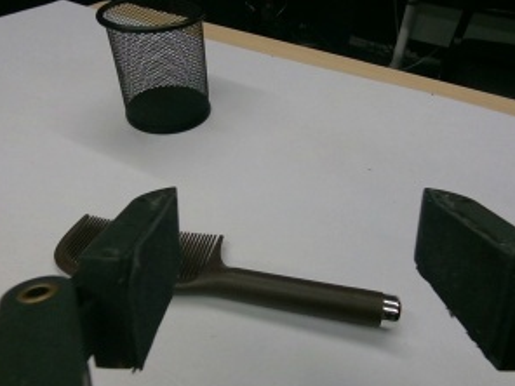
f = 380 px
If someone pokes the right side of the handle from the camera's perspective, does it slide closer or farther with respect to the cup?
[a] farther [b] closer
b
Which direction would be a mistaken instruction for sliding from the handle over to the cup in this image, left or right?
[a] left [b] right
b
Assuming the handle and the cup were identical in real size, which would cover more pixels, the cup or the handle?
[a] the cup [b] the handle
b
